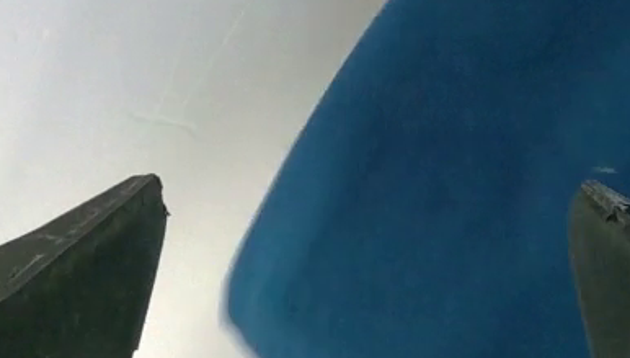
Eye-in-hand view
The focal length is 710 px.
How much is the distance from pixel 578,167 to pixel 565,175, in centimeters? They're about 0.5 centimetres apart.
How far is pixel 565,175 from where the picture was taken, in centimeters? Its depth is about 20.3 centimetres.
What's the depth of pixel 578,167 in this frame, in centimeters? Depth: 20.3 centimetres.
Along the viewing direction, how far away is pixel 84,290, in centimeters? Depth: 11.3 centimetres.
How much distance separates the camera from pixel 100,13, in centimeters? It's about 29.0 centimetres away.
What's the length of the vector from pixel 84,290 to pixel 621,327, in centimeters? Somewhere around 8.6 centimetres.
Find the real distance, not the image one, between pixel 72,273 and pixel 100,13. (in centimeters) Looks like 20.6 centimetres.
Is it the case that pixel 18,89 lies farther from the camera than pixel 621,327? Yes
